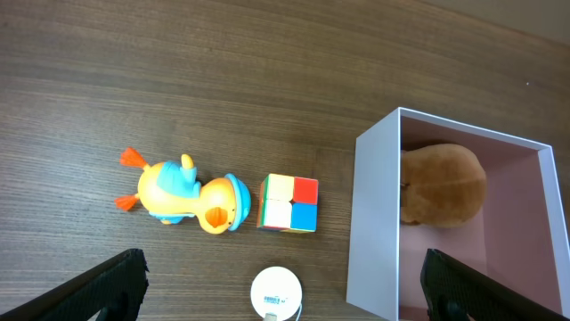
Holding the gripper still, which way must the glossy yellow-and-blue toy be shifted, left or right as the camera sees it, to end up at the gripper?
Right
Seen from the reverse side of a transparent slide of this photo, which side of the glossy yellow-and-blue toy is the colour cube at [288, 195] on: right or left?
Left
